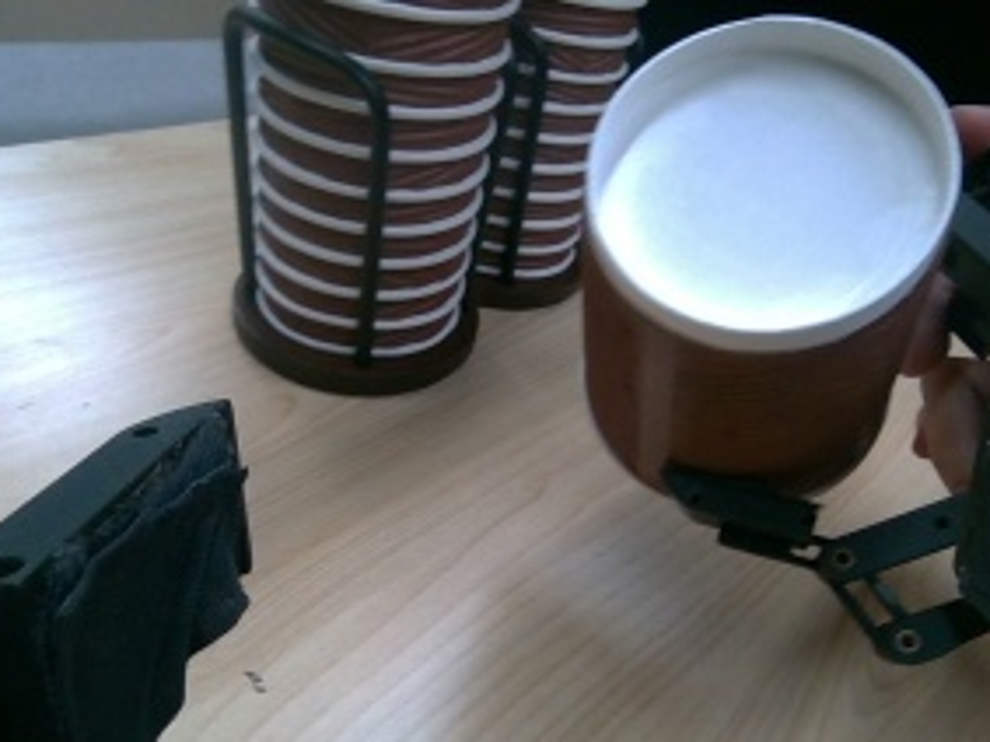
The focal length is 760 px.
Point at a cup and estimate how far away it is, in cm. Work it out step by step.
Position in the image: (774, 159)
Edges: (590, 248), (936, 262)
Apparent size = √((936 − 590)² + (262 − 248)²) = 346 px
Real size ≈ 6.1 cm
Distance = focal length × real size ÷ apparent size = 760 × 6.1 ÷ 346 = 13.4 cm
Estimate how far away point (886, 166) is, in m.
0.137
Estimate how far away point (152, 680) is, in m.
0.072
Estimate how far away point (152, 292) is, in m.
0.331
